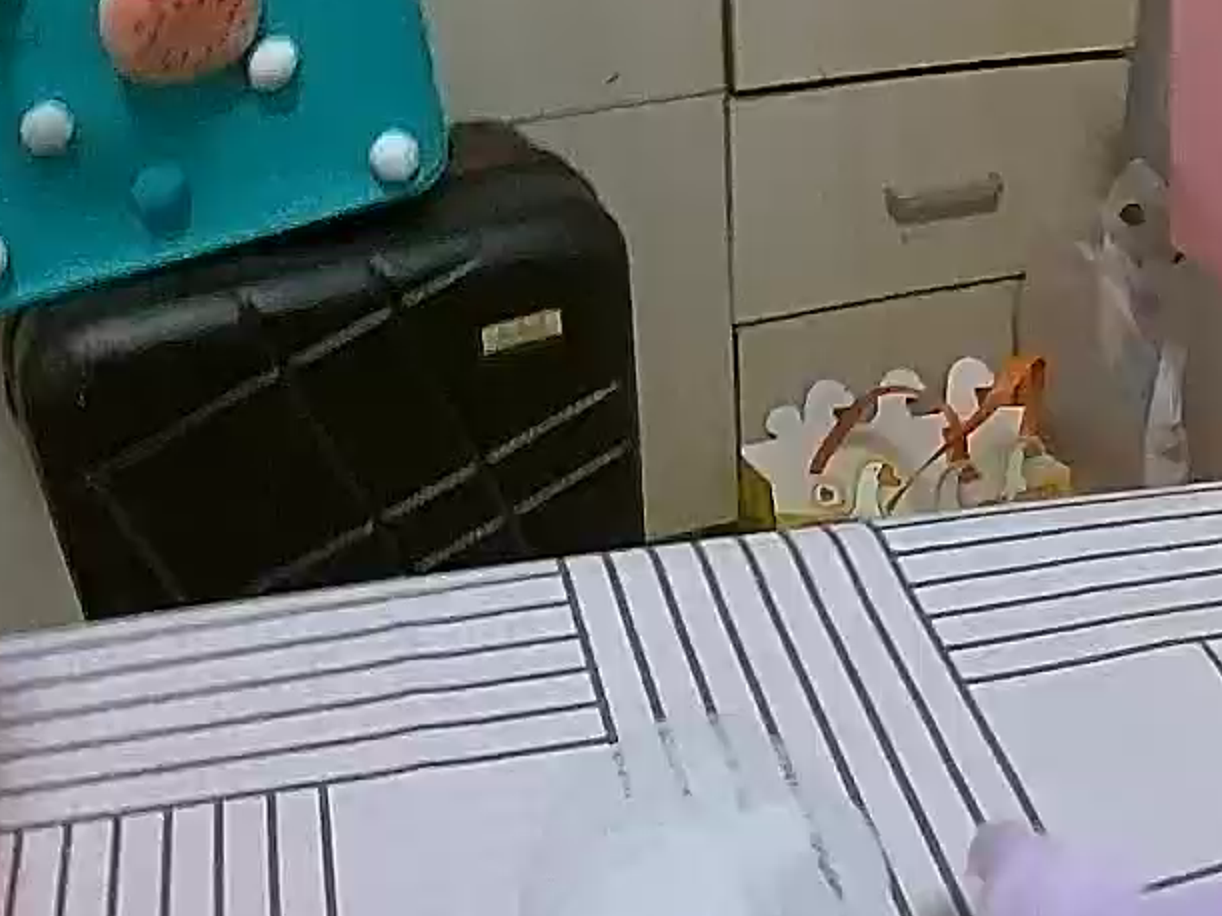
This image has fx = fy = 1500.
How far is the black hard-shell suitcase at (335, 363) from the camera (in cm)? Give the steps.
Actual size ≈ 35.5 cm
Opposite edges: (11, 408), (633, 323)
Size in the image = √((633 - 11)² + (408 - 323)²) = 628 px
Depth = focal length · actual size / size in the image = 1500 · 35.5 / 628 = 84.8 cm
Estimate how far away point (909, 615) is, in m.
0.316
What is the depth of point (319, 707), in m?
0.299
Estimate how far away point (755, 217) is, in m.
1.077
